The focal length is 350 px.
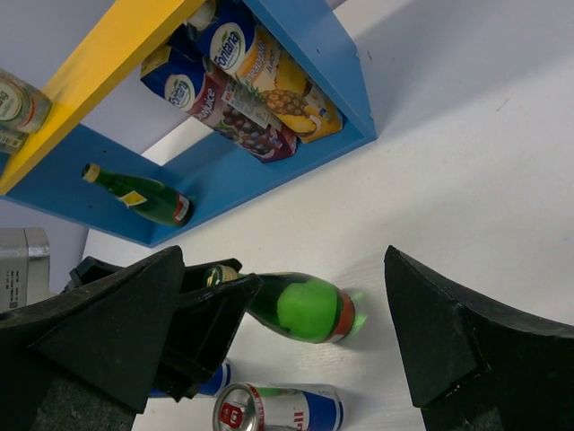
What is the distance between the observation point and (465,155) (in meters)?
0.384

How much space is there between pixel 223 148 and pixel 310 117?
26.1 centimetres

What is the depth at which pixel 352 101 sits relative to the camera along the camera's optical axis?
42.9 centimetres

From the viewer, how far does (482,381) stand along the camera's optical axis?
0.231 ft

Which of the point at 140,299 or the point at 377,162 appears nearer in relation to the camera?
the point at 140,299

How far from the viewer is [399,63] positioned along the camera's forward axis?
48.8cm

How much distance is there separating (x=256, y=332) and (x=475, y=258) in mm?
286

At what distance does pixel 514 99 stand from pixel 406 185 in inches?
5.60

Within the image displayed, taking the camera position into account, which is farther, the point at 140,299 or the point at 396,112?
the point at 396,112

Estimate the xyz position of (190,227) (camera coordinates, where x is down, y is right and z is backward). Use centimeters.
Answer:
(2.6, -19.1, -65.2)

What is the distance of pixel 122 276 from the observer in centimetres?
10.8

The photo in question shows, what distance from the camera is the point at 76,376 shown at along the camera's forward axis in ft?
0.261

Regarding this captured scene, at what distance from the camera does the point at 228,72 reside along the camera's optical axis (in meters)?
0.401

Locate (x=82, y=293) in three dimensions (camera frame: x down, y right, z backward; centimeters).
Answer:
(2.1, -5.6, -9.3)

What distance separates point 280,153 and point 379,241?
0.207m

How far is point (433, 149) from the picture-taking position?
410 millimetres

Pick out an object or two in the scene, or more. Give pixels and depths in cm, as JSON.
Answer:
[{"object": "green bottle", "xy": [303, 311], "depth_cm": 31.8}]

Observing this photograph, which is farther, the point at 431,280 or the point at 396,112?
the point at 396,112
